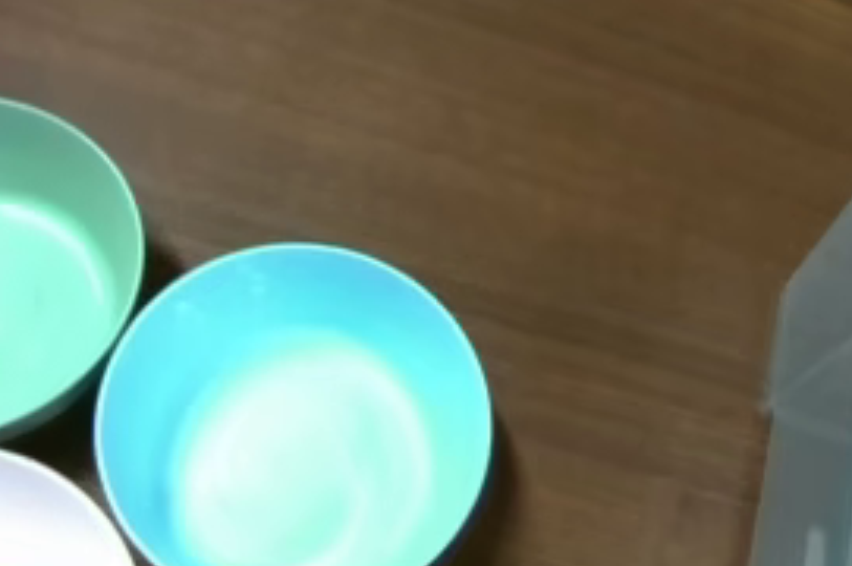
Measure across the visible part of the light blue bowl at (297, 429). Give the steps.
Actual size ≈ 12.2 cm
Opposite edges: (95, 430), (492, 430)
Size in pixels = 492 − 95 = 397 px
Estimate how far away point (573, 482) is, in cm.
37.9
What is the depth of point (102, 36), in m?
0.418
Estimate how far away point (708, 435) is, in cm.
40.2
